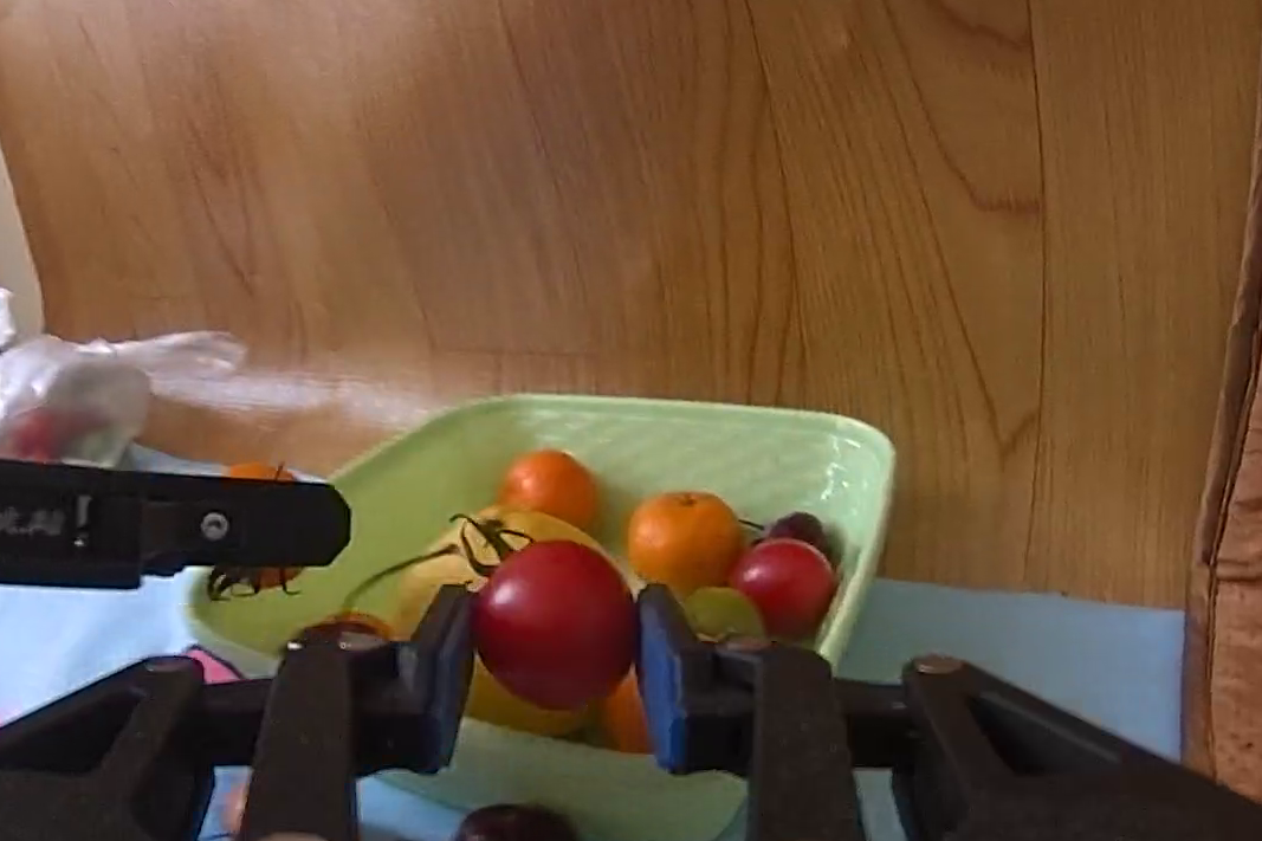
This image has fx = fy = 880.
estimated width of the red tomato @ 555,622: 26 mm
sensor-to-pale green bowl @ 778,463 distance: 280 mm
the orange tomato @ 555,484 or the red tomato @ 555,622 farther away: The orange tomato
